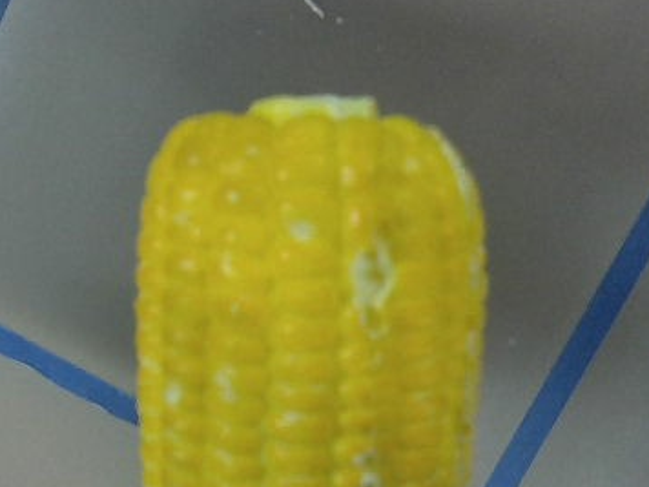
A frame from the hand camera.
Tell me how far into the scene pixel <214, 55> sits, measured from the camera.
30.0 centimeters
What's the distance from my viewpoint to pixel <170, 387>?
11.0 centimeters
Give me the range from the camera to pixel <518, 259>.
29.8 centimeters
Which sits in front relative to the camera, pixel <298, 152> or pixel <584, 258>?
pixel <298, 152>
How far back from the lens is pixel <409, 374>?
10.9 centimeters
